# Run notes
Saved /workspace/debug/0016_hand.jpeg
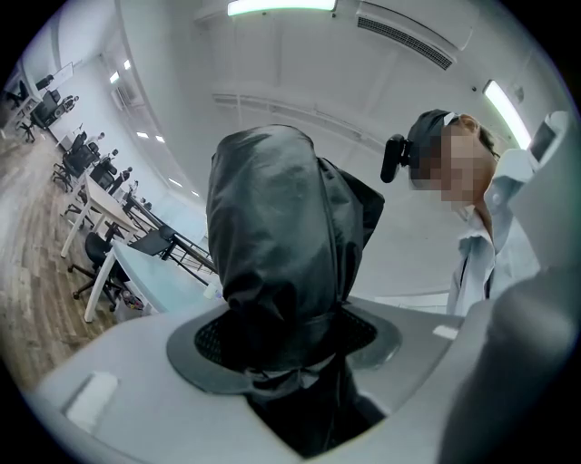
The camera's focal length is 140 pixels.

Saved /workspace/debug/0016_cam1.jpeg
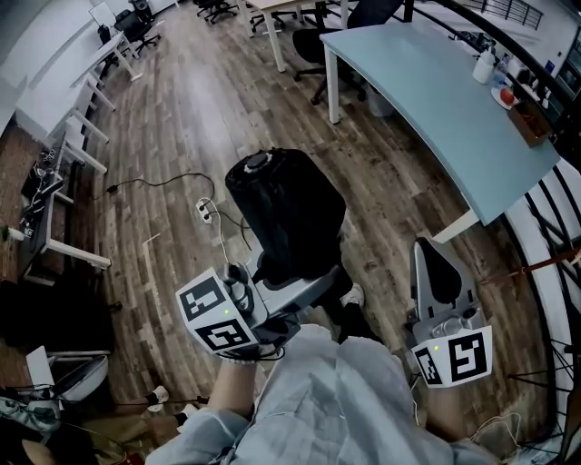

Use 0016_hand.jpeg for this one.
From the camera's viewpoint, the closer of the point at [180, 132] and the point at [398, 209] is the point at [180, 132].
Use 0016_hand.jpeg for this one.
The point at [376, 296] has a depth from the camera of 4.07 m.
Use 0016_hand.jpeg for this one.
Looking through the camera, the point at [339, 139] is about 2.12 m away.
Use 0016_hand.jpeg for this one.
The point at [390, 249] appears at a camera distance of 3.91 m.
